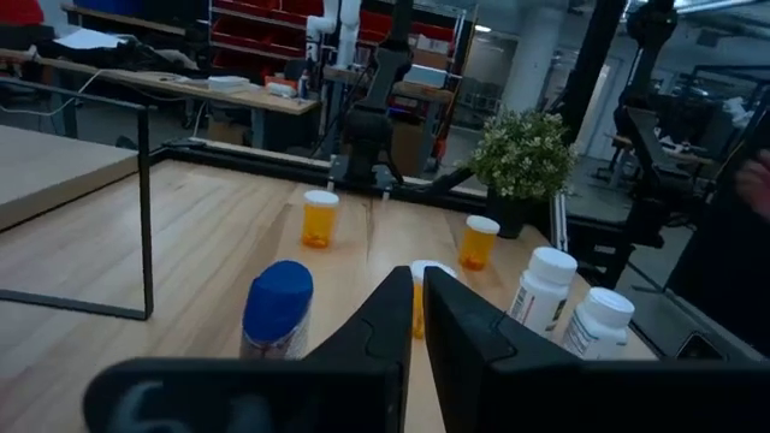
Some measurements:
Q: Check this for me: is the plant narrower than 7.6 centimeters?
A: no
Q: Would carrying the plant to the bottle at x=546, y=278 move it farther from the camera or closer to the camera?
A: closer
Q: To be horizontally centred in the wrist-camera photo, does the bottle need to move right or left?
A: left
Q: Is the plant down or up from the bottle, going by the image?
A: up
